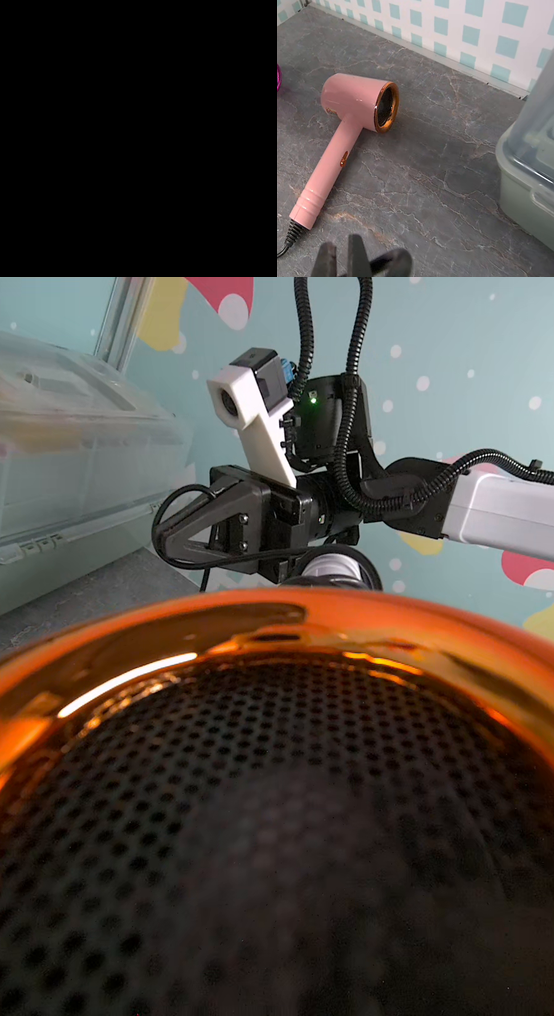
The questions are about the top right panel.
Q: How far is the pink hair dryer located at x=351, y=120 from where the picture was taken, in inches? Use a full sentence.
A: Relative to the camera, the pink hair dryer located at x=351, y=120 sits at a depth of 14.6 inches.
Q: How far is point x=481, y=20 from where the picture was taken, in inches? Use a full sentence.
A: Relative to the camera, point x=481, y=20 sits at a depth of 17.2 inches.
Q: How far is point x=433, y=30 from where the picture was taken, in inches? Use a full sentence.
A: Relative to the camera, point x=433, y=30 sits at a depth of 20.0 inches.
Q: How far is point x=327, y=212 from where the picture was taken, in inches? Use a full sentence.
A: Relative to the camera, point x=327, y=212 sits at a depth of 13.3 inches.
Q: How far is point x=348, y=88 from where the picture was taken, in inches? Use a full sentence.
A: Relative to the camera, point x=348, y=88 sits at a depth of 14.7 inches.
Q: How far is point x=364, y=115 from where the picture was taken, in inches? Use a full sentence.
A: Relative to the camera, point x=364, y=115 sits at a depth of 14.3 inches.
